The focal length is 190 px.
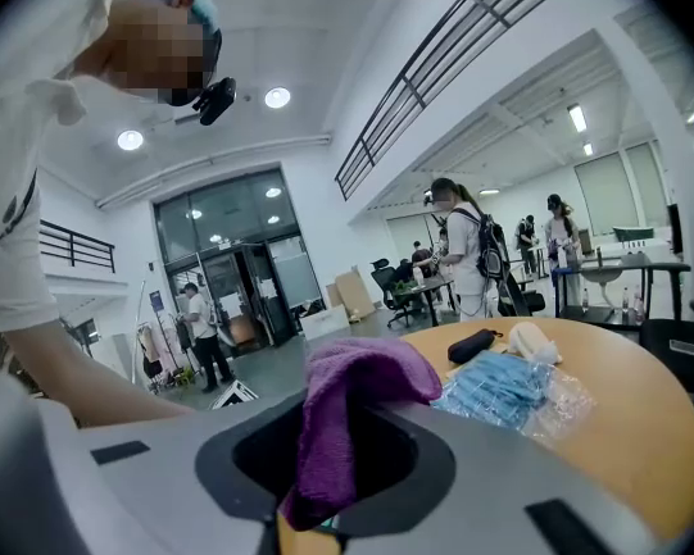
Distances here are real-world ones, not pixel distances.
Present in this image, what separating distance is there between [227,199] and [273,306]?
11.425 ft

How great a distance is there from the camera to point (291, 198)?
17.296 ft

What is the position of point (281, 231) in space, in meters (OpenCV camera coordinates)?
(-1.856, -1.350, 5.310)

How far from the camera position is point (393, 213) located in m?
6.300

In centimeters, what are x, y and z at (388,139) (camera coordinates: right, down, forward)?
(81.9, -266.7, 333.5)

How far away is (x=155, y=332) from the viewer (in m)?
3.308

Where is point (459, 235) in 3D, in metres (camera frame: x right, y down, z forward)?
(0.808, -0.311, 1.293)

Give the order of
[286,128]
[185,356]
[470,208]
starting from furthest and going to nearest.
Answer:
[286,128] > [185,356] > [470,208]

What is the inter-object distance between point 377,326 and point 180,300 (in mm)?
5190

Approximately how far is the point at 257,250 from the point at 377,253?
3523 millimetres

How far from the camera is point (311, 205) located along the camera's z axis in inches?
213.91

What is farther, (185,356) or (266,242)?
(266,242)

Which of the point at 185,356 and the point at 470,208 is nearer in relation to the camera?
the point at 470,208

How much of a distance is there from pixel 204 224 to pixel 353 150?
4.469 m

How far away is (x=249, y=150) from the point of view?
466.1 centimetres

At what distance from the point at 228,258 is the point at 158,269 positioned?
6.622ft

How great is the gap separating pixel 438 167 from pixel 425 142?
1.535 metres

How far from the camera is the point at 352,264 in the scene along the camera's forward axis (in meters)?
5.601

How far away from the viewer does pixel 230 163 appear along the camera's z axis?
4671 mm

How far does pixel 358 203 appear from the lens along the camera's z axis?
15.422 feet

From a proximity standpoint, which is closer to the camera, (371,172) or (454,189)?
(454,189)

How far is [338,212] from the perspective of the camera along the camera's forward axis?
18.572 ft

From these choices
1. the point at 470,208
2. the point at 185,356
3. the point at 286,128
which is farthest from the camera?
the point at 286,128
